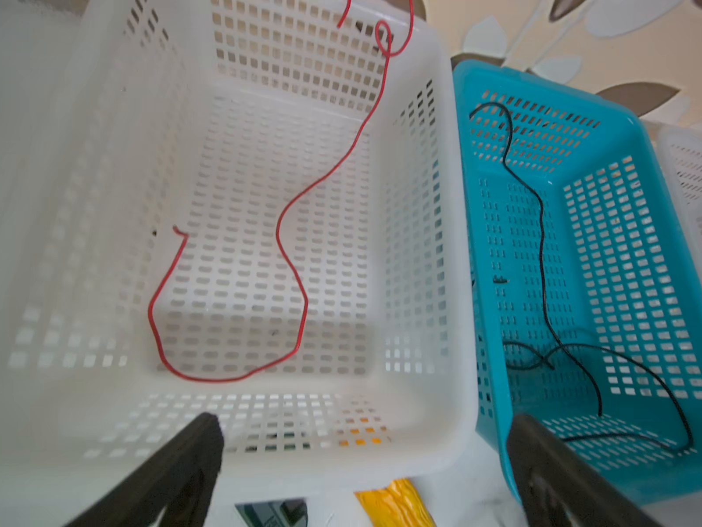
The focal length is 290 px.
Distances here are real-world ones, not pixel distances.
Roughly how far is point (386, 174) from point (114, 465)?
0.29m

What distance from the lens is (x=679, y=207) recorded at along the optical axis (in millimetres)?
302

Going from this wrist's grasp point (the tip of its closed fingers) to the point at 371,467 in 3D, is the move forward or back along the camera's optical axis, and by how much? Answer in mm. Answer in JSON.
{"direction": "forward", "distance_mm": 68}

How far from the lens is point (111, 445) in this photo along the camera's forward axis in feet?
0.50

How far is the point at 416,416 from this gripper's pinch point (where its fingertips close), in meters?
0.13

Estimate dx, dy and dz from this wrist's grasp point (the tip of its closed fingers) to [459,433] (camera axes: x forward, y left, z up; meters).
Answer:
(0.083, -0.062, -0.047)

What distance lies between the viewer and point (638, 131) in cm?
31.9

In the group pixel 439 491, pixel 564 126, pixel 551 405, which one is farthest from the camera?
pixel 564 126

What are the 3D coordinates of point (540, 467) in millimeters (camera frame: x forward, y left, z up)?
(76, -50, -51)

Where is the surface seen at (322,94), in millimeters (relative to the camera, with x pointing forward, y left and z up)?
(327, 30, 175)

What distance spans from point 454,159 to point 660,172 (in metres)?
0.27

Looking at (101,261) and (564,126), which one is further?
(564,126)

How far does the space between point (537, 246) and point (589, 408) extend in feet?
0.60

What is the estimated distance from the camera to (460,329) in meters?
0.20

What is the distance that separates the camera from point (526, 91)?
295mm

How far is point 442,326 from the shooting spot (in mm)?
208

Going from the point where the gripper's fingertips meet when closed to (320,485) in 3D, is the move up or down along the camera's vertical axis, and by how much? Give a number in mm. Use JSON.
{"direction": "down", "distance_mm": 59}

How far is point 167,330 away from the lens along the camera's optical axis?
24.5 cm

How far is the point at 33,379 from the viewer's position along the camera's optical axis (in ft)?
0.52

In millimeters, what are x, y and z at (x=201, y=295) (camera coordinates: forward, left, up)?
(259, 127, -26)

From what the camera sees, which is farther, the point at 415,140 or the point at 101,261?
the point at 415,140

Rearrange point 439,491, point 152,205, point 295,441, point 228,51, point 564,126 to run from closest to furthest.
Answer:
point 295,441 → point 152,205 → point 439,491 → point 228,51 → point 564,126

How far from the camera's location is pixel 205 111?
0.991 feet

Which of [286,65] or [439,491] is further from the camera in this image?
[286,65]

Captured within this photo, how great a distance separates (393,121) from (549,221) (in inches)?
9.87

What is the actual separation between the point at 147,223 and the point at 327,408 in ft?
0.64

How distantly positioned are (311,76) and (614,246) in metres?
0.39
